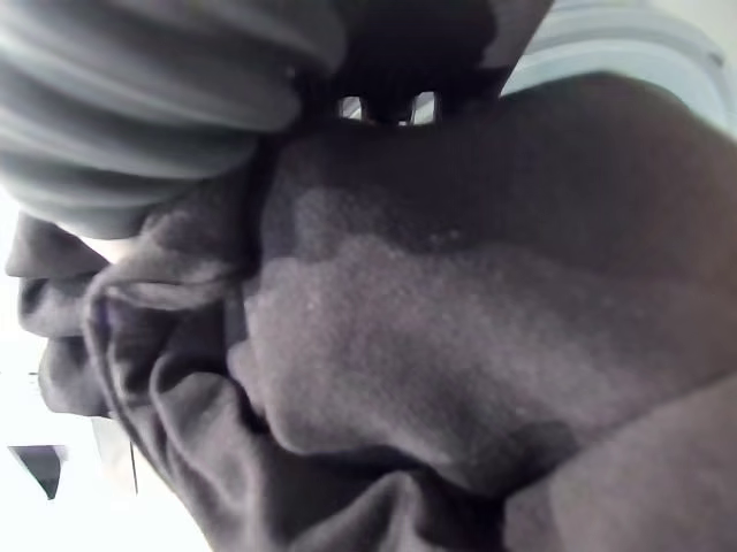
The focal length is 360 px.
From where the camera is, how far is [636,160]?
0.207 feet

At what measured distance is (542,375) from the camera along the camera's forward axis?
0.061m

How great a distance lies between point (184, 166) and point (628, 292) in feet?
0.283

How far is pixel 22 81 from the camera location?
0.050m

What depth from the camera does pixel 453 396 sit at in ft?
0.218

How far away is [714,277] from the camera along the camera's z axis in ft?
0.184

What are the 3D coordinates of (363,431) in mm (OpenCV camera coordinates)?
(2, 27, 71)

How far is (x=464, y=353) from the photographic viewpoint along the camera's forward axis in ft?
0.218

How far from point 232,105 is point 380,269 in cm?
4.3

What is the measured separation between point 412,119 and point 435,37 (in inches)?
0.79

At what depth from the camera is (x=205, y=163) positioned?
0.076 metres

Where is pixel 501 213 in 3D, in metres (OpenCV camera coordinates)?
(0.028, -0.015, 0.067)

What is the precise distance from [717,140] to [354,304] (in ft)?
0.234

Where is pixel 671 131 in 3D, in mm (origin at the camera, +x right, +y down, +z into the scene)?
(58, -29, 64)

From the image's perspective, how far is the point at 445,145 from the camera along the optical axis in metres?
0.072

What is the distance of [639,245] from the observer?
0.197 ft
